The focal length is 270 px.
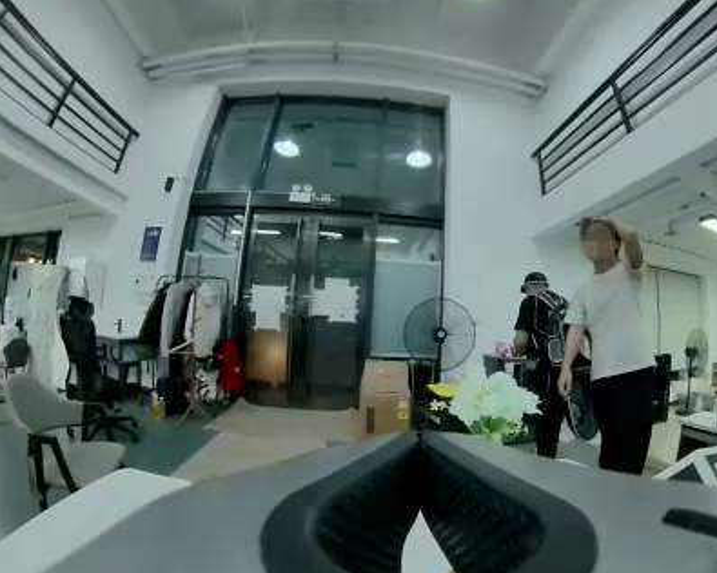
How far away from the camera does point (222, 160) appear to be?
4.09 m

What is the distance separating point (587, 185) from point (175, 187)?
5167mm

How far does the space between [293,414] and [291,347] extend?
83.6 centimetres

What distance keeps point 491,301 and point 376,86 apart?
3.62 metres

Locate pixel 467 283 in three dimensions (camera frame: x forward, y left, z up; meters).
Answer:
(3.266, -1.355, 0.042)

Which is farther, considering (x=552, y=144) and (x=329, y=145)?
(x=329, y=145)

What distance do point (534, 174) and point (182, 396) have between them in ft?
17.96

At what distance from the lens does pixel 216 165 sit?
408.2 cm

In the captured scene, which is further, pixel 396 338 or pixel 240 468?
pixel 396 338

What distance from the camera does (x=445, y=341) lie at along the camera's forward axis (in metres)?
3.13

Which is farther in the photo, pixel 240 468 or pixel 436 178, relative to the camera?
pixel 436 178

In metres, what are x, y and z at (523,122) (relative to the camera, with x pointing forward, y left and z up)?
(3.565, -2.526, 2.720)

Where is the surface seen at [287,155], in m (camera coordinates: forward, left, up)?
(4.003, 1.103, 1.961)

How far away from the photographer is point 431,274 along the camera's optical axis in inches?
140.97

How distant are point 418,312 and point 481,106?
3404mm

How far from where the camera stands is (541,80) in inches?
124.39

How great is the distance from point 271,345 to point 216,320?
2.459ft

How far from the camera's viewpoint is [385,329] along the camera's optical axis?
350.6 centimetres

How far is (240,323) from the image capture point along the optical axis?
141.40 inches

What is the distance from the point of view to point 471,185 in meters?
3.44

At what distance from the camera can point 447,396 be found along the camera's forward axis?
7.423 feet
